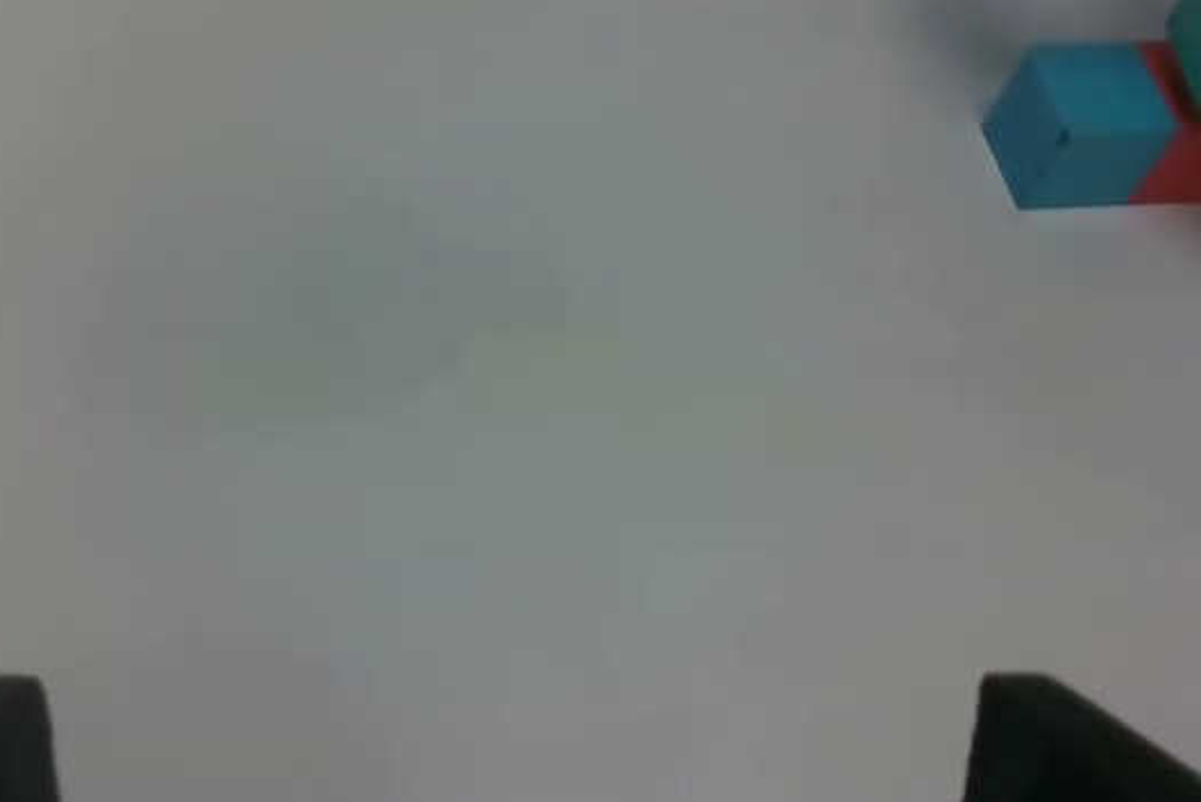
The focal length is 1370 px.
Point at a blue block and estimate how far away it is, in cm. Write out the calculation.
Pixel: (1081, 126)
Endpoints: (1077, 47), (1083, 206)
Apparent size = √((1083 − 1077)² + (206 − 47)²) = 159 px
Physical size ≈ 4.8 cm
Distance from the camera = focal length × physical size / apparent size = 1370 × 4.8 / 159 = 41.4 cm
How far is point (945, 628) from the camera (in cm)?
34.4
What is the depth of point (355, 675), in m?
0.325
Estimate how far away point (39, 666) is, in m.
0.321
